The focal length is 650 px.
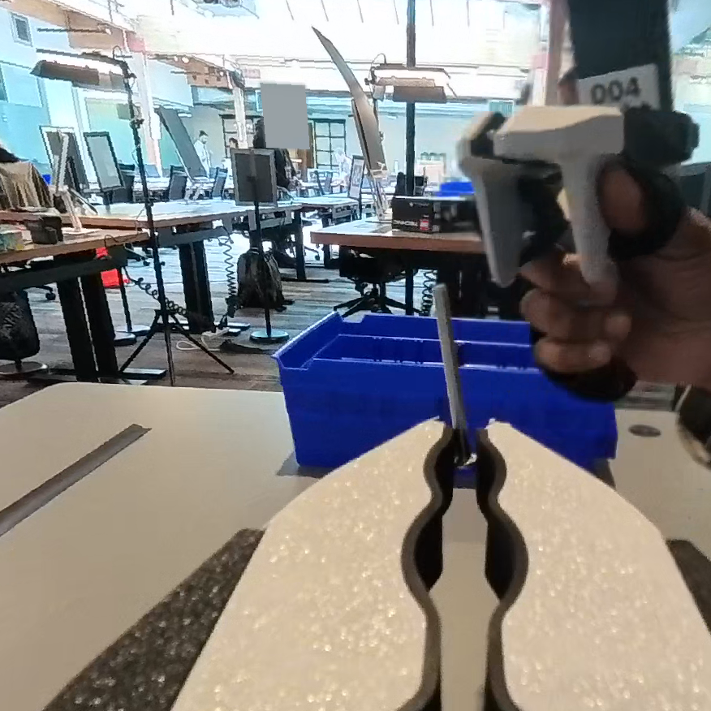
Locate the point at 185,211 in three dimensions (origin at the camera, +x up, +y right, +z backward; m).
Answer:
(0.756, -0.905, -4.175)

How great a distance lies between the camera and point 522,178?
278mm

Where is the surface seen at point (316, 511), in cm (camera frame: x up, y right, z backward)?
(-2.4, -0.5, -9.9)

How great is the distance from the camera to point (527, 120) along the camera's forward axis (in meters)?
0.224

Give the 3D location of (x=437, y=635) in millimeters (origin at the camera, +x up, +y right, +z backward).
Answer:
(-34, 10, -73)

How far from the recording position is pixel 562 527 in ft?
0.295

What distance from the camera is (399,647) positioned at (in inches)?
2.84

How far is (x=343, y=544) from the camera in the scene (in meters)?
0.091

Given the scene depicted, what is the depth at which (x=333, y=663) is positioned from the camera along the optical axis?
0.071 meters

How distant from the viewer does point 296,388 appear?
573mm

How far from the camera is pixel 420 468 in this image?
10.7cm

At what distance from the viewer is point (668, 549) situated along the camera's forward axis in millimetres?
83
